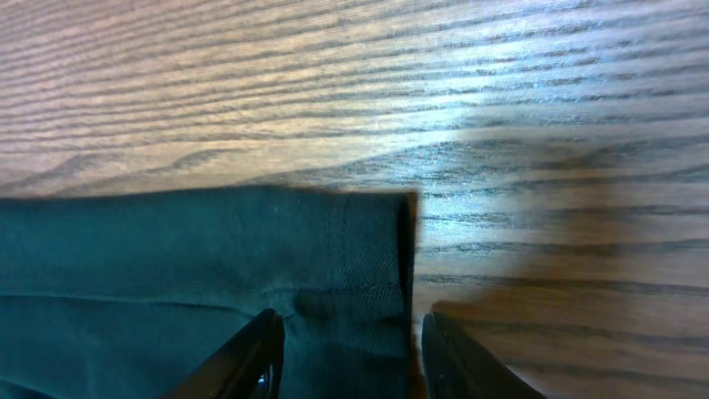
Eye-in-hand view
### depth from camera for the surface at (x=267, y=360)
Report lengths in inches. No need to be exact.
3 in.

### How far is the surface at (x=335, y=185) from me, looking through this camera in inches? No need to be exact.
4 in.

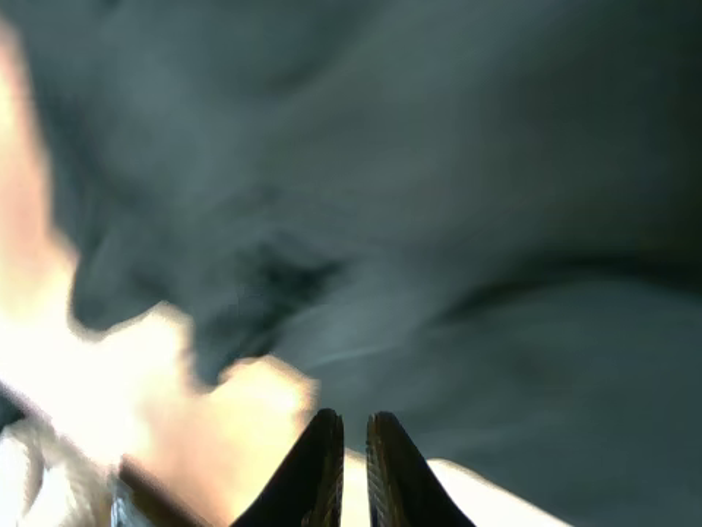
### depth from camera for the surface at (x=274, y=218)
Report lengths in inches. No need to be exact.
7 in.

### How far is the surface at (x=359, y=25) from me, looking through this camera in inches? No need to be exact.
5 in.

